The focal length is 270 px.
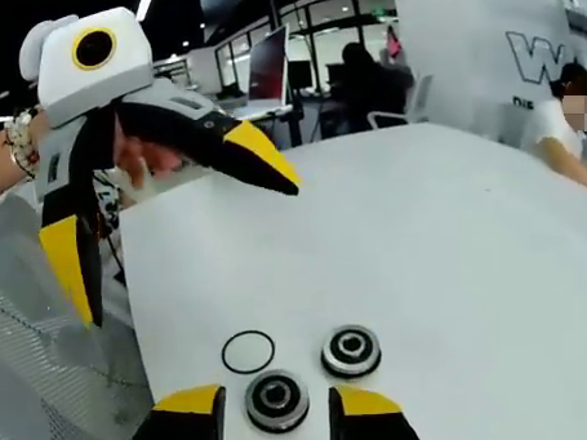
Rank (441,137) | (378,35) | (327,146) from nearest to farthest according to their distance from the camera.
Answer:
(327,146) → (441,137) → (378,35)

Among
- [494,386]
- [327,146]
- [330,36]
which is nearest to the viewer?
[494,386]

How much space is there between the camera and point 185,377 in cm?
17.8

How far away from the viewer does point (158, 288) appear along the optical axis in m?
0.28

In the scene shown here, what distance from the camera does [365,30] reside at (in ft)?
8.99

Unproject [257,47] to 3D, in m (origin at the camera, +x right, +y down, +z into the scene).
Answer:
(-0.111, -0.592, 0.786)

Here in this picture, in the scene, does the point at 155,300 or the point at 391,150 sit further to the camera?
the point at 391,150

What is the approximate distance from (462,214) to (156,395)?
43.4 centimetres

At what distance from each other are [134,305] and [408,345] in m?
0.28

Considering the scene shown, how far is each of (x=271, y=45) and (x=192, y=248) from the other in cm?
64.2

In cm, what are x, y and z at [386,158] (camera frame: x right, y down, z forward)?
(21.4, -14.6, 59.5)

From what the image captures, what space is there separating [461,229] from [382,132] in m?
0.61

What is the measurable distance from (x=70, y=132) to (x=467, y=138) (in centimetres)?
104.4

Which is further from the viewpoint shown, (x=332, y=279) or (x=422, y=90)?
(x=422, y=90)

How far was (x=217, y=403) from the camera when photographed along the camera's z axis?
0.08 metres

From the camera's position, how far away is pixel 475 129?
1859 mm

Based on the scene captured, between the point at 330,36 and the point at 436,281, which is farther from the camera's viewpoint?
the point at 330,36

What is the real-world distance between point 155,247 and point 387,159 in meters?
0.51

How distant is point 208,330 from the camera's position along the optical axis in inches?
8.66

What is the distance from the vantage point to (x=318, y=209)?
1.303 feet

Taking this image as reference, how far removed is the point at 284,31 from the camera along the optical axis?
22.95 inches

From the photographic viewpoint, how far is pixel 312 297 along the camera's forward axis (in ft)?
0.81

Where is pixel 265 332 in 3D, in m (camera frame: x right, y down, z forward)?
(-0.024, 0.094, 0.215)
